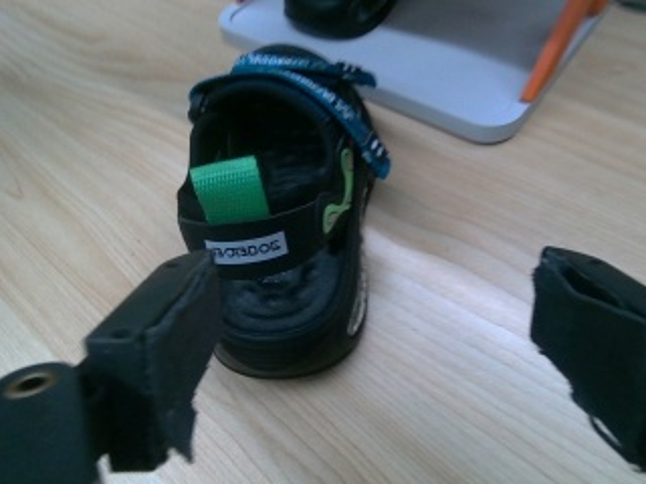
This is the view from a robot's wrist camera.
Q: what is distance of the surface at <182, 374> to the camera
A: around 76 mm
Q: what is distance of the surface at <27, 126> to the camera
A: around 309 mm
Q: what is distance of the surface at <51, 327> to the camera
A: around 218 mm
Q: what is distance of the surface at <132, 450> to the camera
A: around 68 mm
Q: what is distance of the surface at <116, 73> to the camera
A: around 332 mm
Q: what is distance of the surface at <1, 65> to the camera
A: around 355 mm
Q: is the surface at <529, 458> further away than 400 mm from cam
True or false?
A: false
